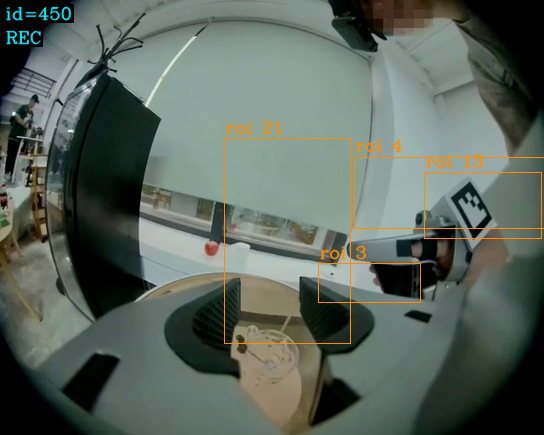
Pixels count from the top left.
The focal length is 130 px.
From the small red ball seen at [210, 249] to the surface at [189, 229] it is 325 mm.
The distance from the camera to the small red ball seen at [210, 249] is 641 mm.
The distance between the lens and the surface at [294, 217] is 772 mm.
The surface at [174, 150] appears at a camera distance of 640 mm.
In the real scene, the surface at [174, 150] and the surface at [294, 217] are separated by 872 mm, point to point.
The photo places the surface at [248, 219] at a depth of 998 mm.
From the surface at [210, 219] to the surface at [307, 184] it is 768 mm.
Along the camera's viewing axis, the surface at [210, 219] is 973 mm out.
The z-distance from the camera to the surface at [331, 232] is 1060 mm.
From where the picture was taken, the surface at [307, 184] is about 753 mm away.
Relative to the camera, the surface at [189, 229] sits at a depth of 818 mm.
